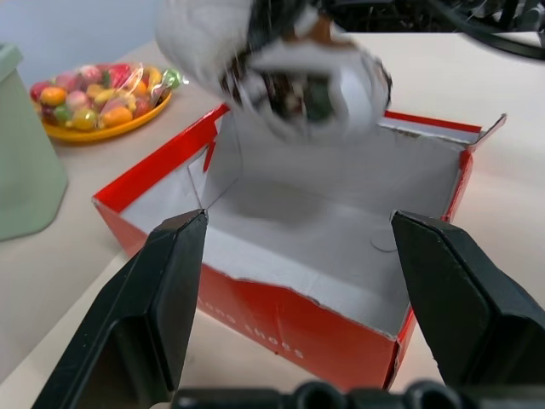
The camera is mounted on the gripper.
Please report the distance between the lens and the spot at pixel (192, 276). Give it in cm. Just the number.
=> 8.3
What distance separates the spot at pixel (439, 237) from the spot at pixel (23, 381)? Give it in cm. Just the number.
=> 27.0
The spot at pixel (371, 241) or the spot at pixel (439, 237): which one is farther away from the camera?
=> spot at pixel (371, 241)
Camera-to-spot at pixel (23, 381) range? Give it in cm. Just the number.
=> 21.9
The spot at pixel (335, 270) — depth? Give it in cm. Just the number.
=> 25.1
